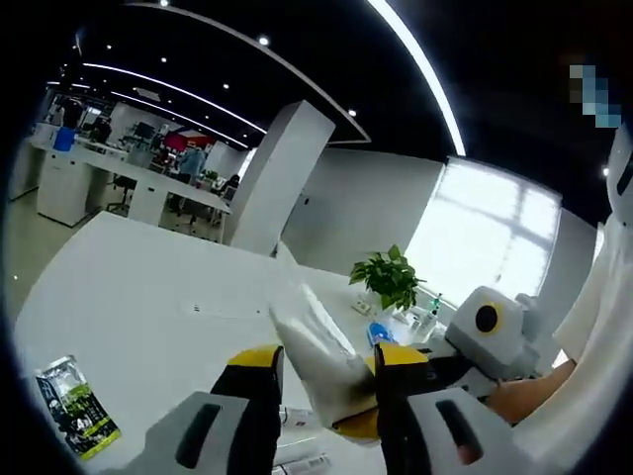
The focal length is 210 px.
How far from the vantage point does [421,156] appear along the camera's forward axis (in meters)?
2.51

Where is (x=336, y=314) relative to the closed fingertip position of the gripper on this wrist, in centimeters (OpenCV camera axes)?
(5.0, 22.0, 73.5)

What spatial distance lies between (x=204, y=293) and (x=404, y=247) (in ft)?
7.70

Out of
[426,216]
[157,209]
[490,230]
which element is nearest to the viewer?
[157,209]

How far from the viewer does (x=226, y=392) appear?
2.39 inches

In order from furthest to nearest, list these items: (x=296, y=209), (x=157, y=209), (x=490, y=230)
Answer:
1. (x=296, y=209)
2. (x=490, y=230)
3. (x=157, y=209)

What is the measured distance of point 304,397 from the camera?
0.35 meters

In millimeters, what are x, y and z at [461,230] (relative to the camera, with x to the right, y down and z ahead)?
(1569, -233, 2047)

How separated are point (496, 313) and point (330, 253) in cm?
307.3

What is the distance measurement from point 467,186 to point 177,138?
18.208 ft

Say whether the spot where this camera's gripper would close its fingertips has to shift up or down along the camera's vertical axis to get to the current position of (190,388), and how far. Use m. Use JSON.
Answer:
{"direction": "down", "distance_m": 0.178}

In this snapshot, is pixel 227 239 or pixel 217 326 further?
pixel 227 239

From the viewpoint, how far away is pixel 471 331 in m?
0.14

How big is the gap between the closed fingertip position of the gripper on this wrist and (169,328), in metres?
0.40

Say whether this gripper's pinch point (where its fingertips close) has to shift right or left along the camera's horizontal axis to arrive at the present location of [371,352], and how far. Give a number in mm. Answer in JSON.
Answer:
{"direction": "right", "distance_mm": 163}

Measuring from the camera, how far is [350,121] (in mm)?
2583

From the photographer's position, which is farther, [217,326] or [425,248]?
[425,248]

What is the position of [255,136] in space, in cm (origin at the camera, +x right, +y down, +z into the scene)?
(-181.8, -296.7, 464.2)

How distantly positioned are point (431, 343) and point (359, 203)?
118.09 inches

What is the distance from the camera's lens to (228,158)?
5.07 meters

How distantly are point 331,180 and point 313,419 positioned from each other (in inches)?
140.67

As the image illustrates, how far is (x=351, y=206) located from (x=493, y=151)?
2.23 metres

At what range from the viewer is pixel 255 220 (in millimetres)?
2688

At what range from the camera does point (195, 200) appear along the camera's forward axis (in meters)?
1.87

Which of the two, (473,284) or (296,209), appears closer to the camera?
(473,284)

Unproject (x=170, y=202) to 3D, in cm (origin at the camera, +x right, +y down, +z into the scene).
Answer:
(-262.3, -81.1, 276.1)

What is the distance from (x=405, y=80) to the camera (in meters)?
1.56
